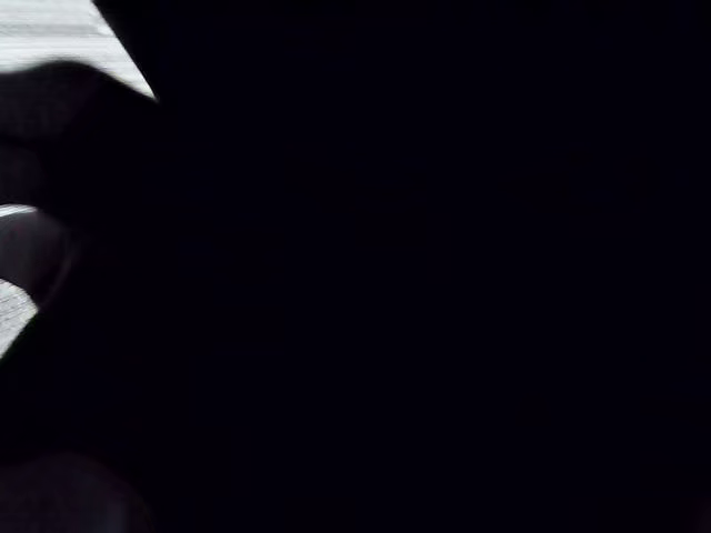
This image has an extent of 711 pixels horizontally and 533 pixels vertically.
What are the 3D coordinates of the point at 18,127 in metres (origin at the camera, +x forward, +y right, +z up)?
(0.089, -0.093, 0.040)

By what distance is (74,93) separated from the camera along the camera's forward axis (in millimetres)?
98

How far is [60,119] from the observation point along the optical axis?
0.097 metres

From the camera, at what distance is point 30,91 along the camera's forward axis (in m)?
0.090

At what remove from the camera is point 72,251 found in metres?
0.129

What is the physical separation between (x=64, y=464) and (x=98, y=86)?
12.1 cm

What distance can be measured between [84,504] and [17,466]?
0.038ft

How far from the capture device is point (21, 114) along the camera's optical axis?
8.8cm

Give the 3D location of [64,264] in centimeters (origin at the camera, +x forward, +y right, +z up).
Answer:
(12.9, -11.5, 0.5)

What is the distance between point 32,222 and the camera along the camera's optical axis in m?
0.169

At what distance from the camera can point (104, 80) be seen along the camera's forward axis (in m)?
0.121

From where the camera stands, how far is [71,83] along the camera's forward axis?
0.100 metres

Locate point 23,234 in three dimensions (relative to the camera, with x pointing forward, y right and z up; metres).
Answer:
(0.167, -0.171, 0.021)

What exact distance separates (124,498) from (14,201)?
0.118m

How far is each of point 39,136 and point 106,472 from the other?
98 mm

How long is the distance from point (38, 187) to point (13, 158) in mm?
13

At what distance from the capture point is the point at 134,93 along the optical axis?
4.85 inches
